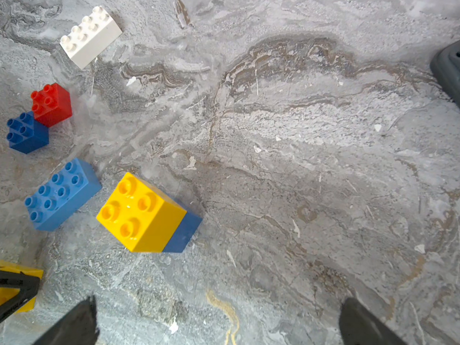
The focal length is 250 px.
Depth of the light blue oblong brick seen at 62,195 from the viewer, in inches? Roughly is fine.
9 in
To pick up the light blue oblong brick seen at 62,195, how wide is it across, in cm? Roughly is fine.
4 cm
